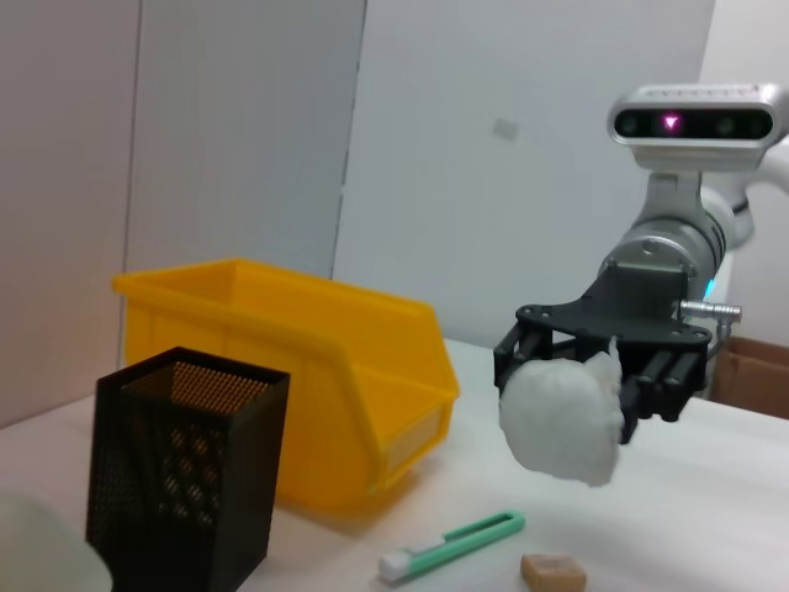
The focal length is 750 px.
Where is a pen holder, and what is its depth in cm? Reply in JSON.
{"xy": [188, 428], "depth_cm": 35.1}
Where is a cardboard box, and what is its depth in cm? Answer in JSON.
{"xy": [752, 376], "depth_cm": 243.8}
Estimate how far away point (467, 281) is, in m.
0.961
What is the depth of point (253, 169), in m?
0.779
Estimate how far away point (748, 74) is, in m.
2.653
